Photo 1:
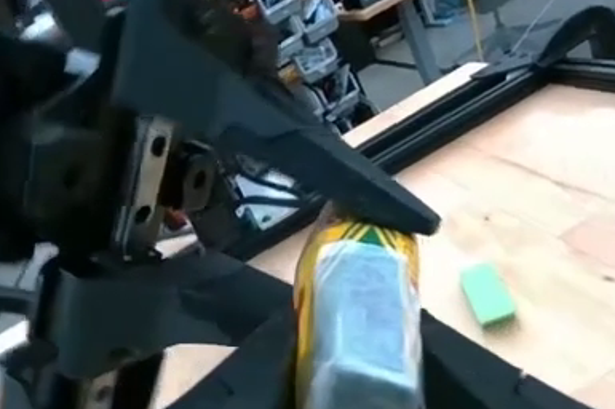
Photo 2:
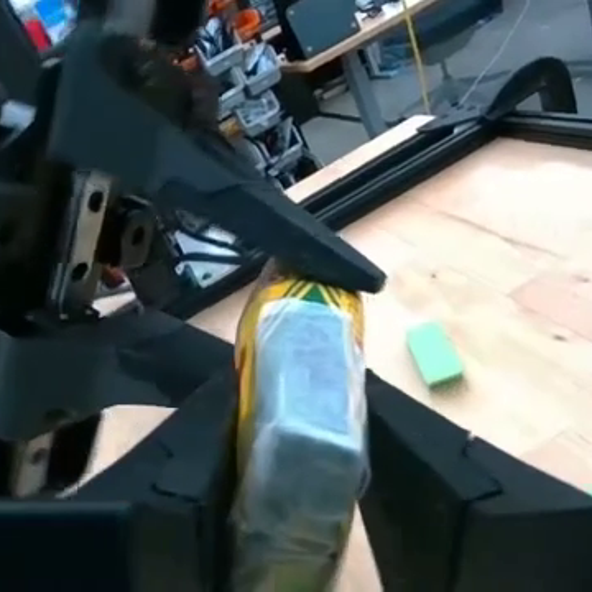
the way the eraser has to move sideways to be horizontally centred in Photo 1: left.
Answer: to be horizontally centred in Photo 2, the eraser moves left.
